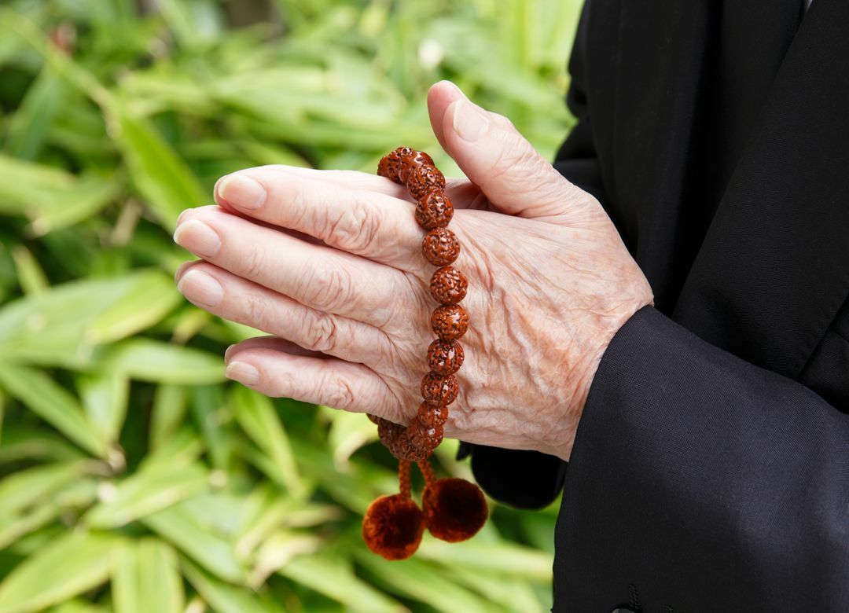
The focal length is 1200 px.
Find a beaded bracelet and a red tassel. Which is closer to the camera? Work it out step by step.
Beaded bracelet: at (437, 384), depth ≈ 42.8 cm
Red tassel: at (394, 521), depth ≈ 47.8 cm
Compare the depths: 42.8 < 47.8
Closer to the camera: beaded bracelet
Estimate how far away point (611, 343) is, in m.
0.429
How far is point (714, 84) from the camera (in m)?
0.452
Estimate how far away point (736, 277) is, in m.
0.427
